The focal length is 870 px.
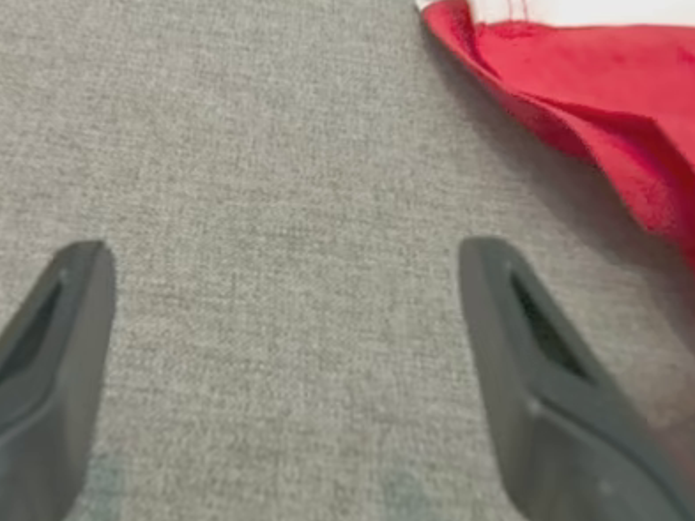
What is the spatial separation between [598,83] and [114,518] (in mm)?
140

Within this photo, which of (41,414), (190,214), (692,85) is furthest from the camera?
(692,85)

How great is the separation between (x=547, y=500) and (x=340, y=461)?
0.203 ft

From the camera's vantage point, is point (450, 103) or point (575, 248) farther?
point (450, 103)

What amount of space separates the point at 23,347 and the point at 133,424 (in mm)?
51

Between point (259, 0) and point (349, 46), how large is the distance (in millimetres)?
28

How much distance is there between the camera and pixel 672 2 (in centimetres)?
22.4

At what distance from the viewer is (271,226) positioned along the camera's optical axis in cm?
16.6

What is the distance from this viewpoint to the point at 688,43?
7.96 inches

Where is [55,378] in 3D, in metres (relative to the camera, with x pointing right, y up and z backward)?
(-0.028, -0.011, -0.082)

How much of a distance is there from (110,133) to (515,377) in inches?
4.65

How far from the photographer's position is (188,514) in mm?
129

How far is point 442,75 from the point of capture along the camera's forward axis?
208 mm

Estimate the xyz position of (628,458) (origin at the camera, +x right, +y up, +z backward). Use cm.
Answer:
(2.3, -1.6, -7.4)

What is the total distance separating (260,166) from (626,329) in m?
0.08

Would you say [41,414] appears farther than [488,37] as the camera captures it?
No

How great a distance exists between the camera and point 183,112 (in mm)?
183

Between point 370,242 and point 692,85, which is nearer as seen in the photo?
point 370,242

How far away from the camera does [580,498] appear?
0.07 meters

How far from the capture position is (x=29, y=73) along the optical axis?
0.599 ft

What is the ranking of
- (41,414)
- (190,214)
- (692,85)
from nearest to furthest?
(41,414), (190,214), (692,85)

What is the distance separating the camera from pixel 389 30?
218 mm

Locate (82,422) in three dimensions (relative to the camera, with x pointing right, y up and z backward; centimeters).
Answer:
(-2.7, -1.6, -8.7)
